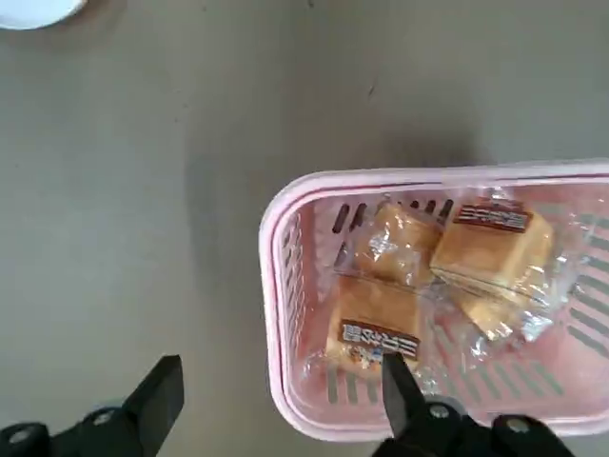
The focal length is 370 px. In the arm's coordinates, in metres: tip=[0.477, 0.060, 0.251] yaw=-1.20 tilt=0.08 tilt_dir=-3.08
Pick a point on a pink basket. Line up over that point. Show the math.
Pink basket: pixel (555, 383)
Spot straight below the gripper: (303, 242)
Gap right in the image ≈ 0.204 m
Gap up in the image ≈ -0.094 m
Image right, in the arm's axes = (cos(yaw), sin(yaw)) = (cos(-1.20), sin(-1.20)) = (0.362, -0.932)
Image up, in the arm's axes = (-sin(yaw), cos(yaw)) = (0.932, 0.362)
Move = gap right * image right + gap up * image up = 0.204 * (0.362, -0.932) + (-0.094) * (0.932, 0.362) = (-0.014, -0.224) m
Goal = tip + move = (0.477, 0.060) + (-0.014, -0.224) = (0.463, -0.164) m
Length of the move = sqrt((-0.014)^2 + (-0.224)^2) = 0.224 m
Already lined up (within 0.02 m)? 0.224 >= 0.02, so no
